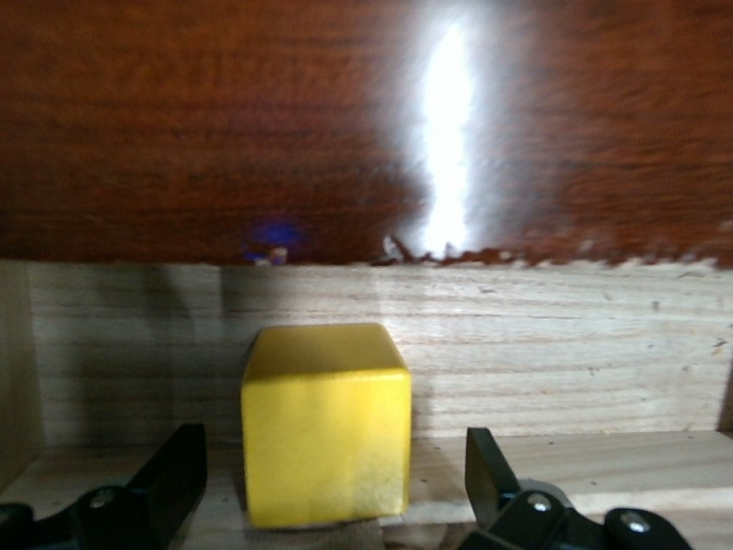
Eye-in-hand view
Question: Quick check: how far is the spot at column 238, row 220 from the spot at column 583, row 87 in millimeters? No need to be exact.
Answer: approx 69 millimeters

Question: At which pixel can you see a yellow block, and how far away, in millimeters?
Answer: column 326, row 424, 128 millimeters

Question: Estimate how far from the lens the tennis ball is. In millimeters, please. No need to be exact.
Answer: I don't see the tennis ball anywhere in the frame.

